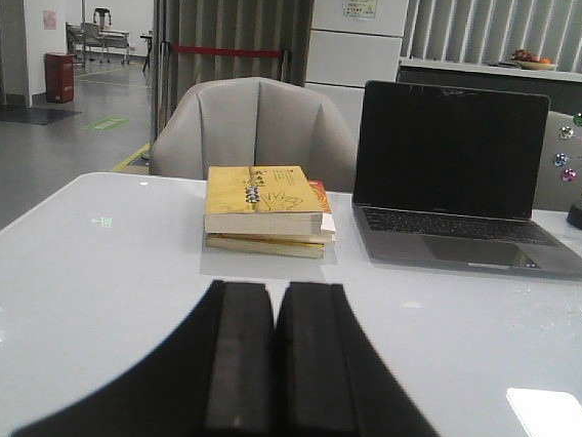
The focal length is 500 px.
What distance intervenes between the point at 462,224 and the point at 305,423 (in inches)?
30.91

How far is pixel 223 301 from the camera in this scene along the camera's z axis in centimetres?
10.6

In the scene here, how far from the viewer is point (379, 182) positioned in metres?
0.848

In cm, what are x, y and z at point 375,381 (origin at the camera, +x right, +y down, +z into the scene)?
(1.4, 2.6, 8.3)

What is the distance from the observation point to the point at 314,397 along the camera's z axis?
0.077 meters

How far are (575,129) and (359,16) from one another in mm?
2616

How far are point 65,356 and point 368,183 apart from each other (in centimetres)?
55.8

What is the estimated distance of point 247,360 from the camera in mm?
87

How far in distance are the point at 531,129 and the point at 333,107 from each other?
0.502 m

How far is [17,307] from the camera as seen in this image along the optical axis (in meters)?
0.488

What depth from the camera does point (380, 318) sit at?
52.9 cm

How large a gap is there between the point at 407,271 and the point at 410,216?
19.2 cm

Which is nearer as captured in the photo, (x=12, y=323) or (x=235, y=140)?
(x=12, y=323)

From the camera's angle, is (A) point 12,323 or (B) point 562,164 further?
(B) point 562,164

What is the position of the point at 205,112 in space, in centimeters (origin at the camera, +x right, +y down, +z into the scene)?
(-20.1, -24.9, 116.9)

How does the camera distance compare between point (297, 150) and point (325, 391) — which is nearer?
point (325, 391)

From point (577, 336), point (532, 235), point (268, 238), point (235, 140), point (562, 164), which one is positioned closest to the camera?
point (577, 336)

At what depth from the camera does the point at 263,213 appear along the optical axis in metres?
0.608

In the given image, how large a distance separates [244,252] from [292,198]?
0.311 feet

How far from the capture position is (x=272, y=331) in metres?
0.099

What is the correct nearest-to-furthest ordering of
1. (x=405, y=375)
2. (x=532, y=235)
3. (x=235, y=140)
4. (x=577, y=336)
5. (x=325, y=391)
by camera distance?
(x=325, y=391) < (x=405, y=375) < (x=577, y=336) < (x=532, y=235) < (x=235, y=140)

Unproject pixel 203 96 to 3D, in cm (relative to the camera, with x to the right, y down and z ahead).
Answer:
(-20.7, -28.8, 117.8)

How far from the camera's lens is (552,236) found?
79.4cm
